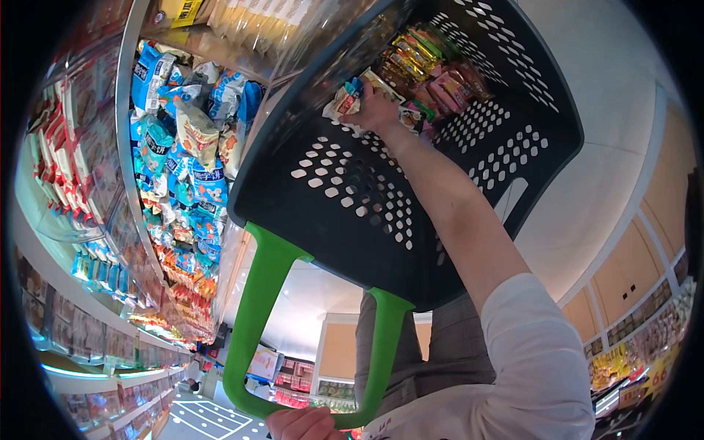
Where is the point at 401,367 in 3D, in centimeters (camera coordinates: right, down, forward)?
(9.2, 32.0, 42.2)

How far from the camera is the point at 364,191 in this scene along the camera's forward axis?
1.395ft

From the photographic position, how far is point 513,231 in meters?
0.310

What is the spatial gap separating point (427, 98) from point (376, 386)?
0.690 metres

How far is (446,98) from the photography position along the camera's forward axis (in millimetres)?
544

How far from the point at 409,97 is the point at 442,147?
168mm

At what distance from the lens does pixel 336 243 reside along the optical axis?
33.5 centimetres

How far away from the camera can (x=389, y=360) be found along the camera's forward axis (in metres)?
0.298

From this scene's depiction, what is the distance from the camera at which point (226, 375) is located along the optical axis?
0.570ft

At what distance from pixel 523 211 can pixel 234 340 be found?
45.2cm

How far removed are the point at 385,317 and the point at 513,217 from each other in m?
0.271

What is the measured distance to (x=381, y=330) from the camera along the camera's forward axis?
0.325m

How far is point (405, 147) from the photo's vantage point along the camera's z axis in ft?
1.125

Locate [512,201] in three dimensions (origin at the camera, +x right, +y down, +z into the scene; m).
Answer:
(0.265, -0.040, 0.327)

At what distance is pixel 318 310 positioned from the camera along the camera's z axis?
201.7cm

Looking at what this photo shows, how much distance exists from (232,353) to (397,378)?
1.201 feet

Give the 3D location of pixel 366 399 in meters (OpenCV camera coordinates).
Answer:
(0.010, 0.267, 0.266)
